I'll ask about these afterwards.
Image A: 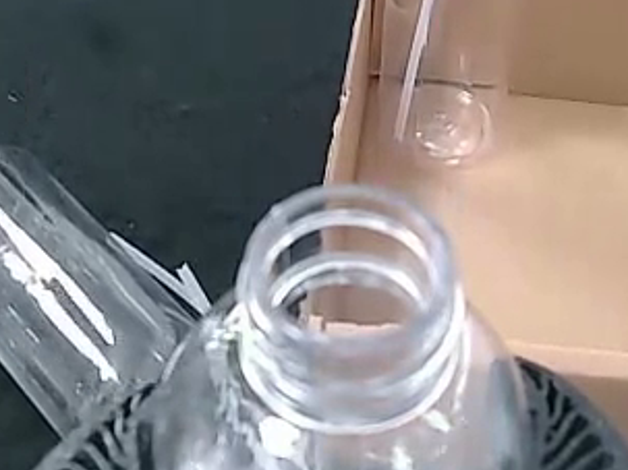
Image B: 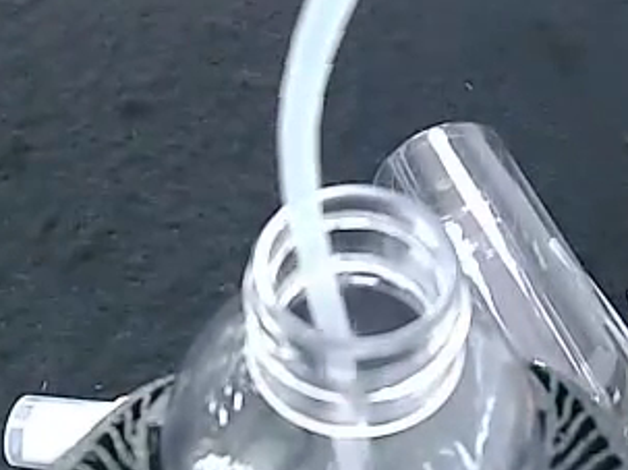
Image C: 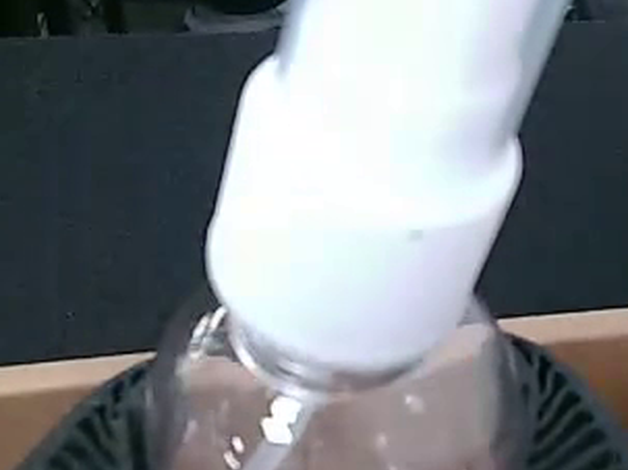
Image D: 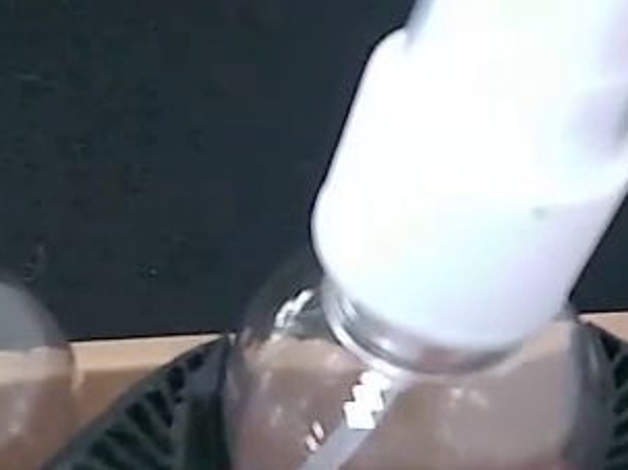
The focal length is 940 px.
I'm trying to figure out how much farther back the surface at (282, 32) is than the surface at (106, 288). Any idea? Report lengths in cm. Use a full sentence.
Subtracting the depth of the surface at (106, 288) from that of the surface at (282, 32) gives 4.3 centimetres.
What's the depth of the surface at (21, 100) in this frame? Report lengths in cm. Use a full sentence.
The distance from the camera to the surface at (21, 100) is 23.1 centimetres.
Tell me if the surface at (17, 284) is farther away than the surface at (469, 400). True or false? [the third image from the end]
True
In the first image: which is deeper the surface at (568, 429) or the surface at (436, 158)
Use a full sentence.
Comparing the surface at (436, 158) and the surface at (568, 429), the more distant object is the surface at (436, 158).
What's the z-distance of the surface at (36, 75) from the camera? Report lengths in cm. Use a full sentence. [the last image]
The surface at (36, 75) appears at a camera distance of 23.6 centimetres.
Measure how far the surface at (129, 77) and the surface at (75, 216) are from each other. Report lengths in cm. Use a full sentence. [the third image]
The segment joining the surface at (129, 77) and the surface at (75, 216) has a length of 4.7 centimetres.
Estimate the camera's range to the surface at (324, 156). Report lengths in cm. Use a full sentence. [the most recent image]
From the lens, the surface at (324, 156) is about 22.3 centimetres away.
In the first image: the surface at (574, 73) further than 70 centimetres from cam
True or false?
False
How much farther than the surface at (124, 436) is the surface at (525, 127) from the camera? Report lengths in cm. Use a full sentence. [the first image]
The distance from the camera to the surface at (525, 127) exceeds that to the surface at (124, 436) by 18.7 centimetres.
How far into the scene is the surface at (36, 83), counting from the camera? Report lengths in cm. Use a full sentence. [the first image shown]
The surface at (36, 83) sits 31.2 centimetres from the camera.
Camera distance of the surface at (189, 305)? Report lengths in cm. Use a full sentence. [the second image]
The camera sees the surface at (189, 305) at a depth of 26.1 centimetres.
